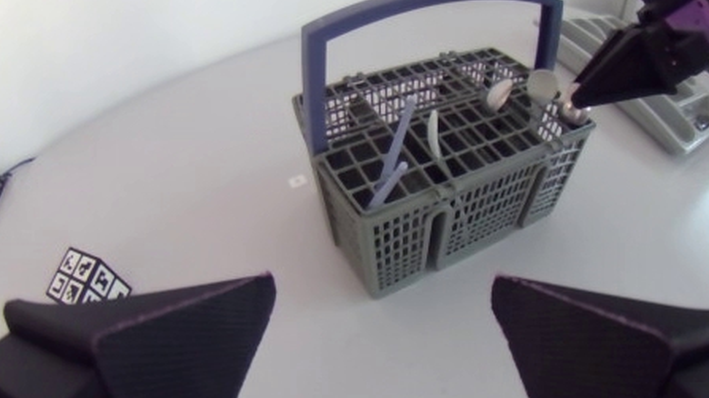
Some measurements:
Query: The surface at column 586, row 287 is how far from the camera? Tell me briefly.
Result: It's roughly 0.279 m from the lens.
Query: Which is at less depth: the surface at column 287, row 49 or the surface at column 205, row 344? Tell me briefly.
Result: The surface at column 205, row 344 sits closer.
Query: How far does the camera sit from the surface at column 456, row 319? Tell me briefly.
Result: Roughly 0.280 m.
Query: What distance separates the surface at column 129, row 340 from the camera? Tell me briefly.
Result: Its depth is about 0.049 m.
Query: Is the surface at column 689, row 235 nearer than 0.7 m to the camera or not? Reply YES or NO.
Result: YES
